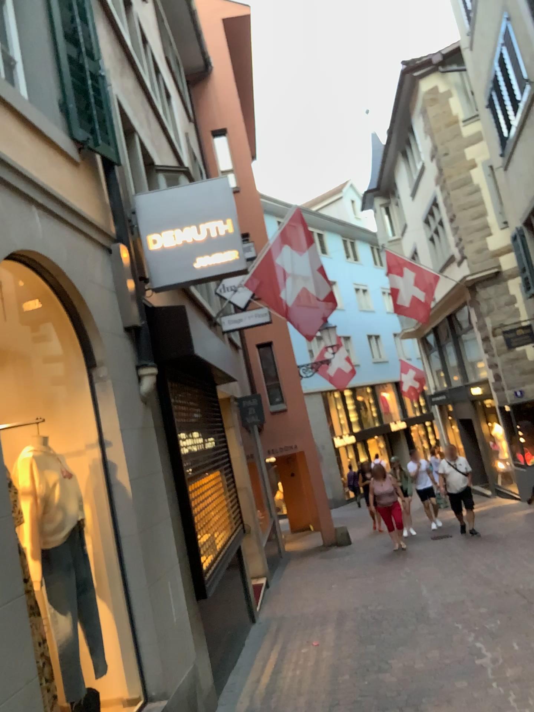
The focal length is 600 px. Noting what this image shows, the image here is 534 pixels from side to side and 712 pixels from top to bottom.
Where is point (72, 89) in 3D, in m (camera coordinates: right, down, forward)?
(-1.36, -1.83, 4.20)

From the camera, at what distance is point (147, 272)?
4.78 meters

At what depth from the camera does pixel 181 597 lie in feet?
12.8

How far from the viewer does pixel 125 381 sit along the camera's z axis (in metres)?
4.03

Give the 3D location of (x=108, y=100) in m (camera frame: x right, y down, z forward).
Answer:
(-1.23, -1.95, 4.67)

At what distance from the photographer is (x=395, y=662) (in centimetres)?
457

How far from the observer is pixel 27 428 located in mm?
3842

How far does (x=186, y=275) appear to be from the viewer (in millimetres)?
4871

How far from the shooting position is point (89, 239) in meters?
3.90

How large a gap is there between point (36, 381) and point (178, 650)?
196 cm

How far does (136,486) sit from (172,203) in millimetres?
2383

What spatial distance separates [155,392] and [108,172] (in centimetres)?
168

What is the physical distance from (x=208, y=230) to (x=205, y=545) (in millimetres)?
2566

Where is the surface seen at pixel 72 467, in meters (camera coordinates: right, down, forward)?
(-1.21, 0.75, 3.73)

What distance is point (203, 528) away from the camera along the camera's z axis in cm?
487

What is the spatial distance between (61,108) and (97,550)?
2.88 metres

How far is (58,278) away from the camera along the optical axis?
11.3ft

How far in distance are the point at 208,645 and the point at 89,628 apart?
1.77 m
